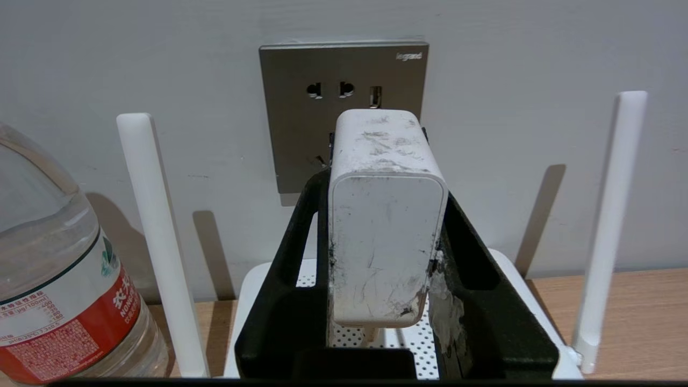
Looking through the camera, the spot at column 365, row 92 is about 19.4 cm away.
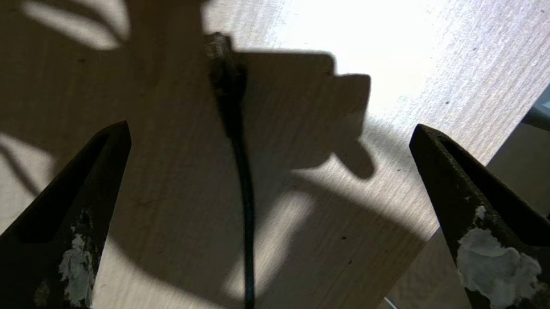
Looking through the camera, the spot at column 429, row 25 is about 16.2 cm away.
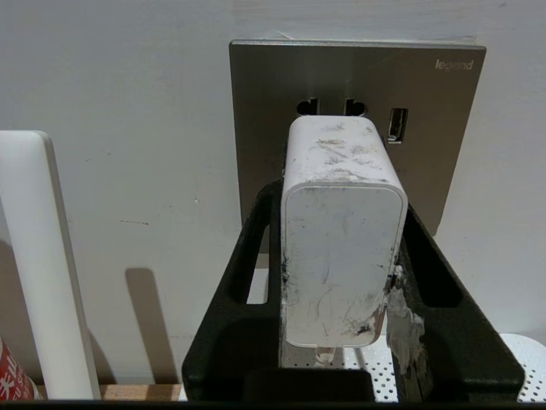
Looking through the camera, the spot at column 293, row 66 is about 12.8 cm away.
